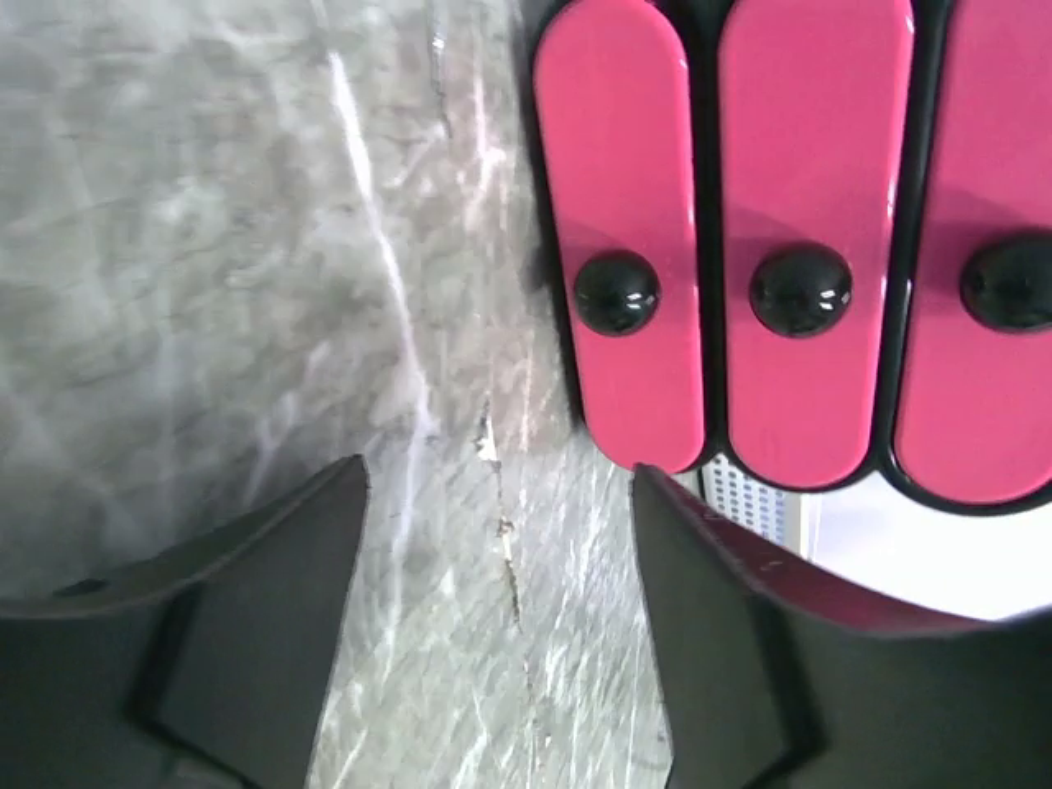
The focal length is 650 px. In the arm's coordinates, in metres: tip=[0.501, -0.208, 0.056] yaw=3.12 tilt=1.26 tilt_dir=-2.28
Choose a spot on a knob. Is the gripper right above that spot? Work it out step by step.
Knob: at (801, 286)
Going straight down, the gripper lands at: (366, 461)
Offset right in the image ≈ 0.083 m
Offset up in the image ≈ 0.050 m
Image right, in the arm's axes = (cos(yaw), sin(yaw)) = (cos(3.12), sin(3.12)) = (-1.000, 0.022)
Image up, in the arm's axes = (-sin(yaw), cos(yaw)) = (-0.022, -1.000)
Move = offset right × image right + offset up × image up = 0.083 × (-1.000, 0.022) + 0.050 × (-0.022, -1.000) = (-0.084, -0.048) m
Goal = tip + move = (0.501, -0.208) + (-0.084, -0.048) = (0.417, -0.256) m
Distance to move = √((-0.084)² + (-0.048)²) = 0.097 m
Lined up (within 0.02 m)? 0.097 ≥ 0.02, so no
